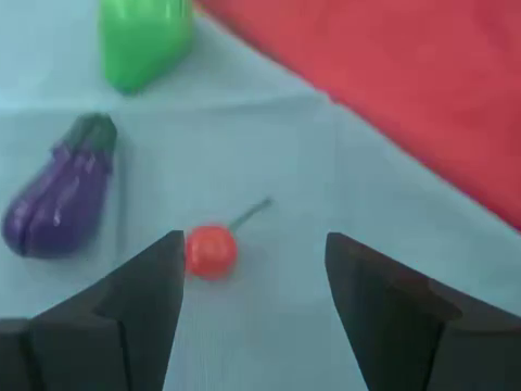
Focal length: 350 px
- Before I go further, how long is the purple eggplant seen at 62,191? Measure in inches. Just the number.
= 2.7
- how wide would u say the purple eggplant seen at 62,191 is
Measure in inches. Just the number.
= 1.3
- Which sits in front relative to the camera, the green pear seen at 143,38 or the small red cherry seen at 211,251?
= small red cherry
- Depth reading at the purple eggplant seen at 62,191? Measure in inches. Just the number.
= 5.9
